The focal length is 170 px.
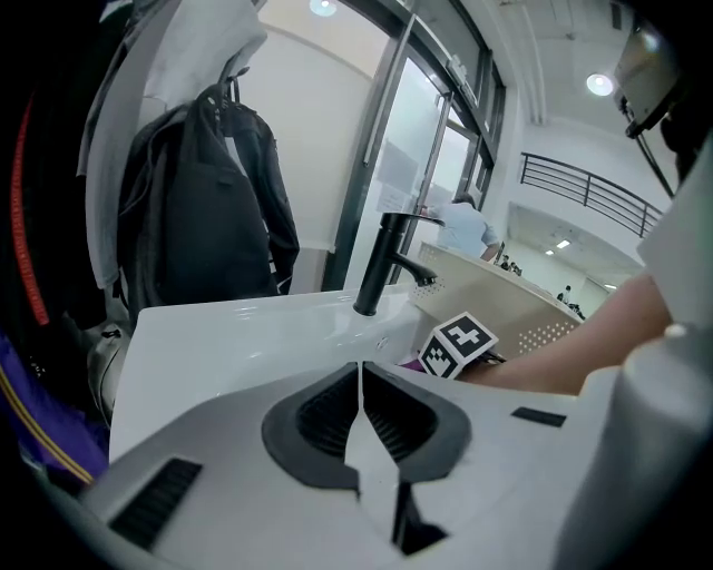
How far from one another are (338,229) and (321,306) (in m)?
0.91

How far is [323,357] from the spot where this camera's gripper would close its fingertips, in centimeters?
12.6

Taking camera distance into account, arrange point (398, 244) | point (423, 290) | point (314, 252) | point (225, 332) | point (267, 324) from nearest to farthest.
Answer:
point (225, 332) → point (267, 324) → point (398, 244) → point (423, 290) → point (314, 252)

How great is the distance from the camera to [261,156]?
12.51 inches

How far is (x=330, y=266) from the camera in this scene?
3.940 ft

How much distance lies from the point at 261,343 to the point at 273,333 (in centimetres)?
2.2

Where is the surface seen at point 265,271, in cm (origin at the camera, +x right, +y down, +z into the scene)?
(-19.9, -2.3, 33.0)

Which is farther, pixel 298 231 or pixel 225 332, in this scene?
pixel 298 231

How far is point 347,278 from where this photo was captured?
136.7cm

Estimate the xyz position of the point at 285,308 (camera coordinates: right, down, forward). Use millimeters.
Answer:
(-111, 41, 241)

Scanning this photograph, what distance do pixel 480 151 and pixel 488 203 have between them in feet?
2.93

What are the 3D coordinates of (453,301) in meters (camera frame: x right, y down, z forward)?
(0.184, 0.038, 0.300)

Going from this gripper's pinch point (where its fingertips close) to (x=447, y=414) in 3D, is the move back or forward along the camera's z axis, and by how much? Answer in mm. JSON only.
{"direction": "back", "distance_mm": 61}

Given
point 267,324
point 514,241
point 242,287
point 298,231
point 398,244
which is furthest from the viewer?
point 514,241

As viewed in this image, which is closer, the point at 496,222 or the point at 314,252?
the point at 314,252

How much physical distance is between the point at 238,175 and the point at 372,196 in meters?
1.06

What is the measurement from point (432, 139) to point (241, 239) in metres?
1.76

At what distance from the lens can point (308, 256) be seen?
1110 millimetres

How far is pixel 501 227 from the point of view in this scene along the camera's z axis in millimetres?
2940

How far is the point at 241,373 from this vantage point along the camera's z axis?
0.463 feet

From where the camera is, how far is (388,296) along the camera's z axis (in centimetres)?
38.1

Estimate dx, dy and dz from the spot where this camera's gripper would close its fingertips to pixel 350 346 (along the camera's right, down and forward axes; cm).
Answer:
(-2.1, 4.4, 13.1)

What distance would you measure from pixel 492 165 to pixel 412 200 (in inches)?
91.57

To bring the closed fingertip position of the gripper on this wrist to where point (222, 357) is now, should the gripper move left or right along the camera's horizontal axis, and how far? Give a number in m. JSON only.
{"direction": "left", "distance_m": 0.155}

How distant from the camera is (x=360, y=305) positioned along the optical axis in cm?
29.8

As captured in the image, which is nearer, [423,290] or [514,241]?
[423,290]

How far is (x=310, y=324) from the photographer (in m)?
0.23
